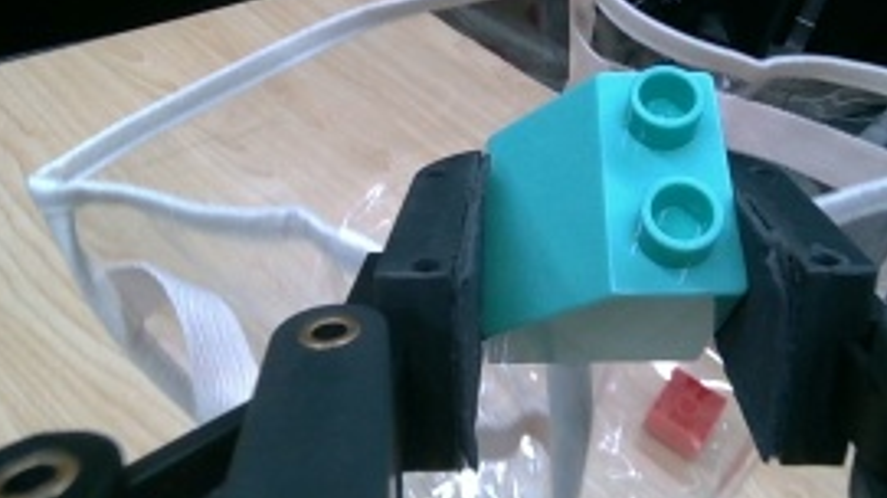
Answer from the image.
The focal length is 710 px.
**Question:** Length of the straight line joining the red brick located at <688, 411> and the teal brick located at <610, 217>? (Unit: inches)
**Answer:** That's roughly 12.5 in.

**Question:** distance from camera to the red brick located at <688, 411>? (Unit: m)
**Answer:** I'd say 0.363 m.

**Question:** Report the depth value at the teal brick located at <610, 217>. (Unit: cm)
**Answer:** About 7.8 cm from the camera.

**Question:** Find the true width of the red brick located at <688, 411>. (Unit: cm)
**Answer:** Probably around 3.0 cm.

